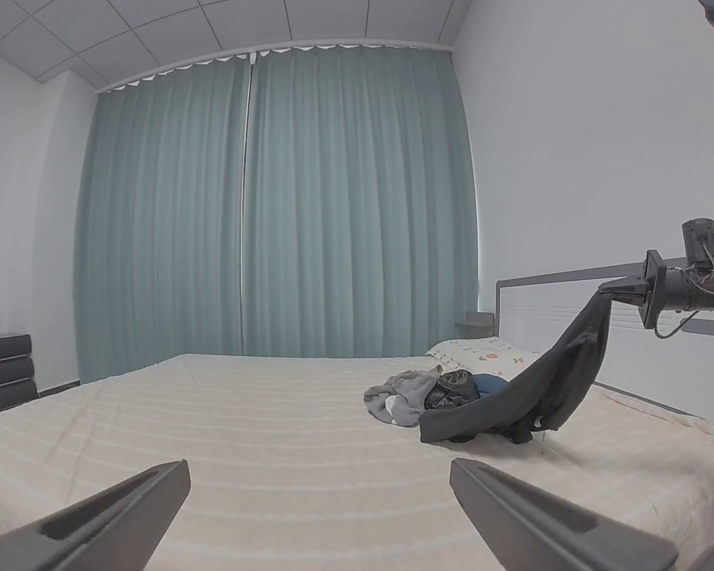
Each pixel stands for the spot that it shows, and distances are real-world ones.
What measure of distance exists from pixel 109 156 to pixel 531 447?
3.298 metres

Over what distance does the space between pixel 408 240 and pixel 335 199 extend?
0.583 meters

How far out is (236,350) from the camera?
1.902m

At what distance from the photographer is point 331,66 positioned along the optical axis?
209.9 centimetres

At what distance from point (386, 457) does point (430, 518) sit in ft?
0.633

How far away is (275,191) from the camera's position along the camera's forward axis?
6.549ft

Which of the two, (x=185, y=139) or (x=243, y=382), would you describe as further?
(x=185, y=139)

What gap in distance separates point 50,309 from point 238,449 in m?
2.457

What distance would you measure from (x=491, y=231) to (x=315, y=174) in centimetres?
127.4

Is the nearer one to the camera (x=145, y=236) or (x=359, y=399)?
(x=359, y=399)

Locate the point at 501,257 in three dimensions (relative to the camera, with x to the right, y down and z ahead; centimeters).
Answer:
(90.7, -18.9, 175.6)

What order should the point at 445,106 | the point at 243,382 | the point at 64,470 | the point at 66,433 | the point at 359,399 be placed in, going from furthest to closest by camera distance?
the point at 445,106 > the point at 243,382 > the point at 359,399 > the point at 66,433 > the point at 64,470

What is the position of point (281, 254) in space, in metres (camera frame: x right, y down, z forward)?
(-0.522, -0.225, 1.973)

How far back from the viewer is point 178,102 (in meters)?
1.999

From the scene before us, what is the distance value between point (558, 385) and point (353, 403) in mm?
581

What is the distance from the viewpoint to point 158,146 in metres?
1.961

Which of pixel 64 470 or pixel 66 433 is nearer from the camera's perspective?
pixel 64 470

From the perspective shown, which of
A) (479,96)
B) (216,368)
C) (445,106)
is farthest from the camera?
(445,106)

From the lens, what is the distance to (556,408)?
1.579 ft

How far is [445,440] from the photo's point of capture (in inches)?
23.55

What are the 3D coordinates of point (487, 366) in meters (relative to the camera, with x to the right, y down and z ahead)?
(0.523, 0.308, 1.079)

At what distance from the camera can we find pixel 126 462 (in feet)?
1.266

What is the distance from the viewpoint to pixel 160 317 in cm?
187.3
